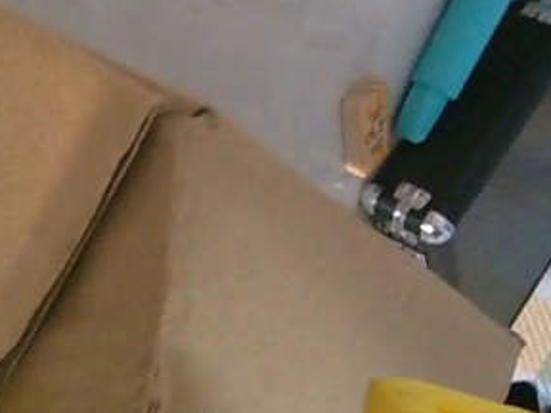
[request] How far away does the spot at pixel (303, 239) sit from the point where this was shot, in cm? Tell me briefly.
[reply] The range from the camera to the spot at pixel (303, 239) is 13.7 cm.
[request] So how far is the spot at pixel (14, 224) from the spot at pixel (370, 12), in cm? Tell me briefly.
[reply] The spot at pixel (14, 224) and the spot at pixel (370, 12) are 37.6 cm apart.
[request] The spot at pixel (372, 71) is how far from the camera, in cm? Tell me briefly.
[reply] In camera coordinates, the spot at pixel (372, 71) has a depth of 47.9 cm.
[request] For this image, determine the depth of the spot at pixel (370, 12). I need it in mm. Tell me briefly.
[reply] The distance from the camera to the spot at pixel (370, 12) is 446 mm.
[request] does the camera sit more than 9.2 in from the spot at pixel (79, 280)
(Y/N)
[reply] N.
